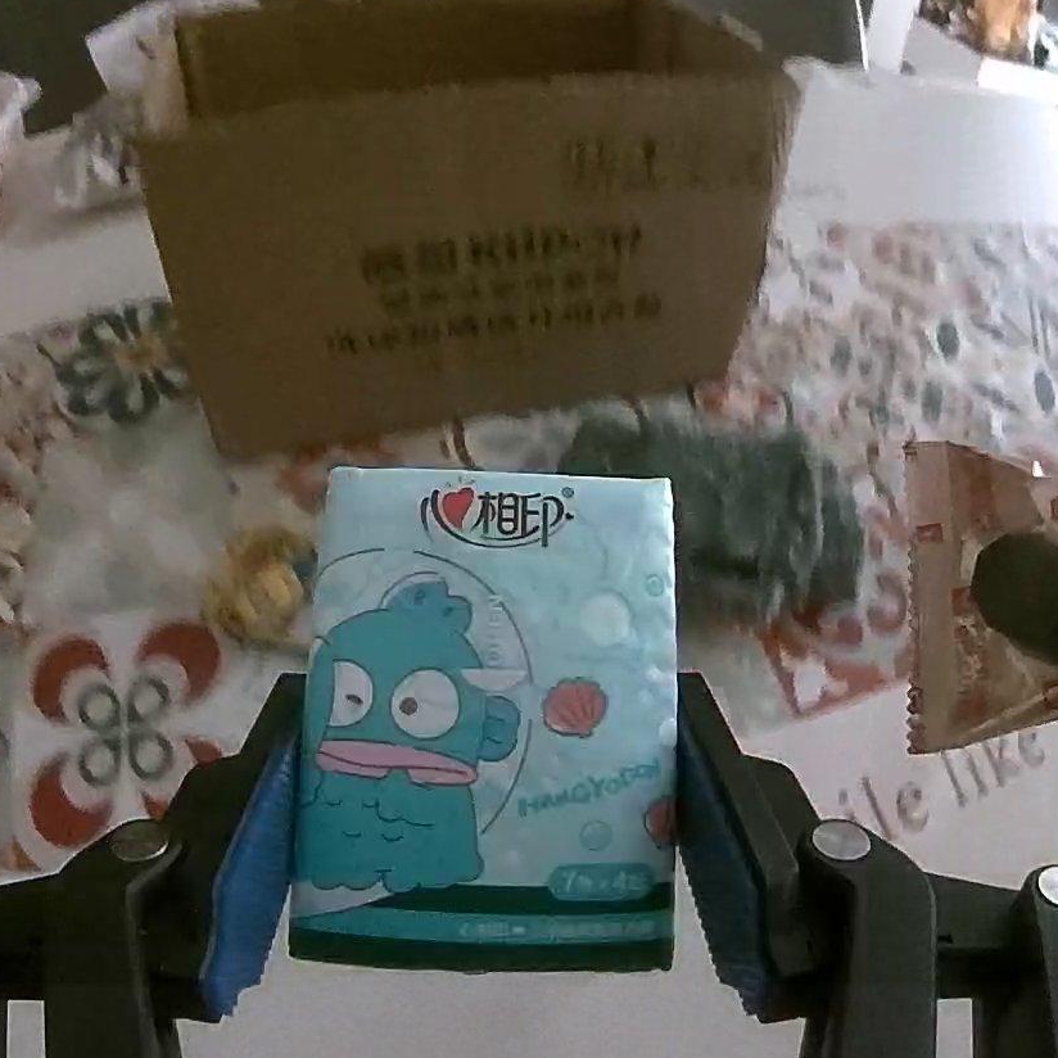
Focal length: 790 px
To tow the biscuit packet at (979,687) farther from the teal tissue pack, which way should the robot drag it, left or right?
Answer: Right
If the biscuit packet at (979,687) and the teal tissue pack got mixed up and traded places, where would the biscuit packet at (979,687) sit relative to the teal tissue pack afterward, right or left?
Answer: Left
Which of the teal tissue pack or the cardboard box at (435,200) would a compact lightbox more easily hold for photographing?
Answer: The teal tissue pack
Shooting from very close at one fixed distance, which of the cardboard box at (435,200) or the teal tissue pack would need fewer photos stitched together to cover all of it?
Answer: The teal tissue pack
